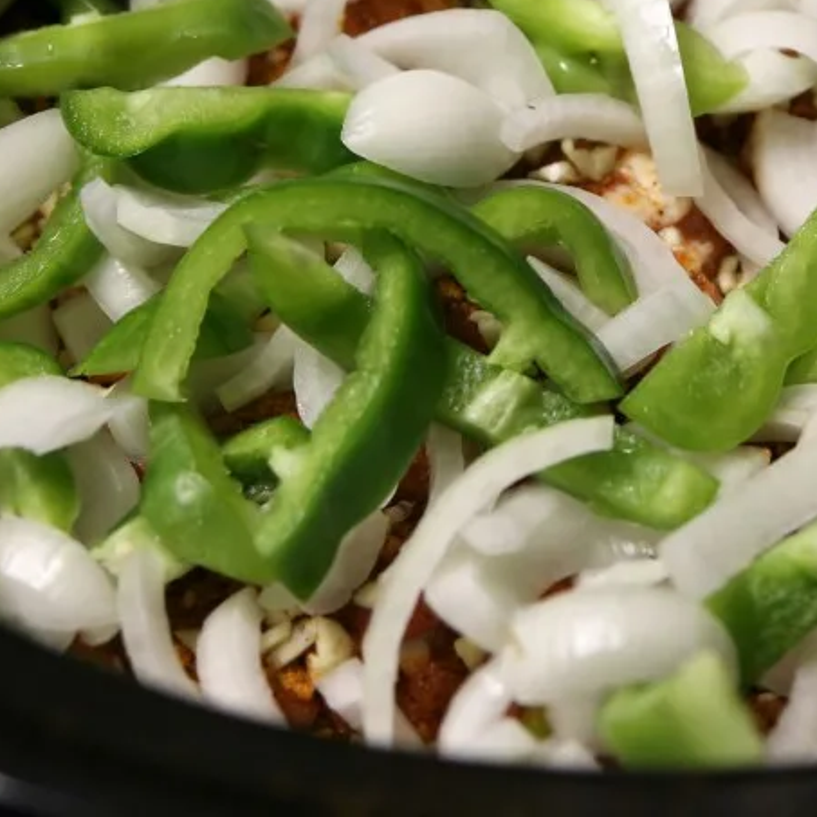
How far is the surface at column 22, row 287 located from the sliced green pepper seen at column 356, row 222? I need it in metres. I'd say 0.060 m.
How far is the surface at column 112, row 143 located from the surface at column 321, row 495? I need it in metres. I'd say 0.076 m.
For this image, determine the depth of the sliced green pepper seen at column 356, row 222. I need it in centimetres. 38.0 cm, roughly.
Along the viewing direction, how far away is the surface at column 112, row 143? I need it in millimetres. Estimated at 397 mm.
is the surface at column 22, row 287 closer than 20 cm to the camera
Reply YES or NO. NO
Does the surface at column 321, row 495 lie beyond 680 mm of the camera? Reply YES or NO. NO
